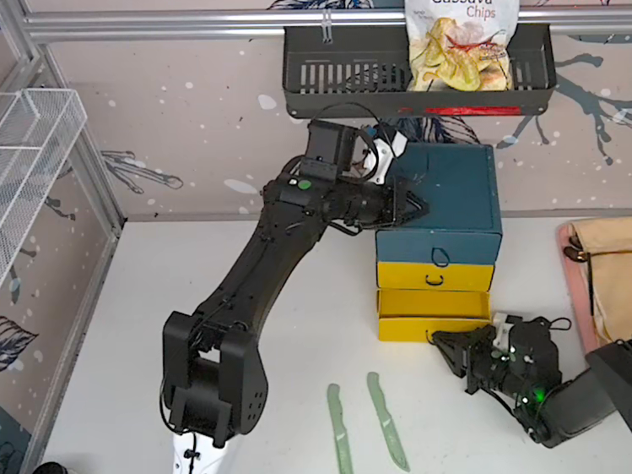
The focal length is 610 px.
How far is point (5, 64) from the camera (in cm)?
93.9
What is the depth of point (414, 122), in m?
1.15
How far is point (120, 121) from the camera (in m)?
1.12
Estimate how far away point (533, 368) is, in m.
0.82
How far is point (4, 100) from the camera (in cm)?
89.6
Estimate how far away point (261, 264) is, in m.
0.66
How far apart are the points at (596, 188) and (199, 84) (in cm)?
79.0
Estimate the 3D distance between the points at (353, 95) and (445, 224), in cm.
32.1
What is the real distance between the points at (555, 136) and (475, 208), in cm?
34.9
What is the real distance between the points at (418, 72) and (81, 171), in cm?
67.5
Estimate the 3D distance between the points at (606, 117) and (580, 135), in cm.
5.6
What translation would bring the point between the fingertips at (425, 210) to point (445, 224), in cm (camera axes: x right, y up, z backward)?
2.7, -2.2, 2.0
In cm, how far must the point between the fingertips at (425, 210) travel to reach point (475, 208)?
7.6
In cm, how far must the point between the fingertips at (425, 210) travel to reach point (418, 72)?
20.3
